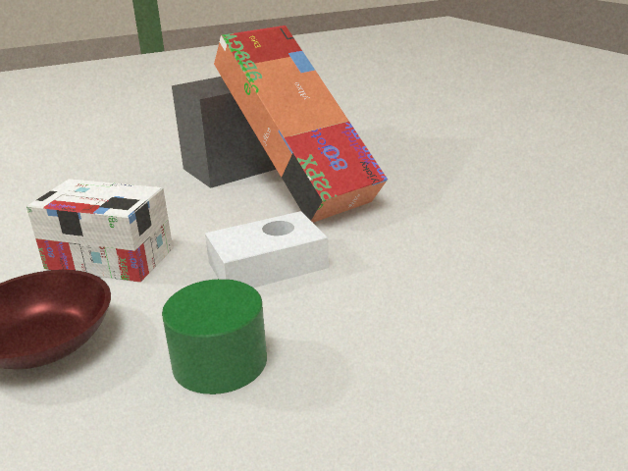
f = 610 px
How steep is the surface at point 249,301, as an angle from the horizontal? 0°
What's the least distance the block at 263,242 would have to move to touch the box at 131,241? 3 cm
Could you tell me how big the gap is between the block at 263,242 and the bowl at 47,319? 6 cm
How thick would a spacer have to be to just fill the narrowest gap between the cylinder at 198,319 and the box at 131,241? 7 cm
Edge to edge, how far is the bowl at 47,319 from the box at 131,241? 3 cm
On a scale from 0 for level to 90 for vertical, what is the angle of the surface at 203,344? 90°
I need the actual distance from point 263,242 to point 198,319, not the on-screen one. 10 cm
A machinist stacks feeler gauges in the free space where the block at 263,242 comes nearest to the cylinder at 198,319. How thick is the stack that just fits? 4 cm
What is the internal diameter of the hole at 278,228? 2 cm
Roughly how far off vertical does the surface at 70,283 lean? 29°
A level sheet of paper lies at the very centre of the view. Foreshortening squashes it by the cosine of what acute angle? 61°
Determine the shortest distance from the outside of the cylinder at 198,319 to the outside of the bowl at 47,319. 4 cm
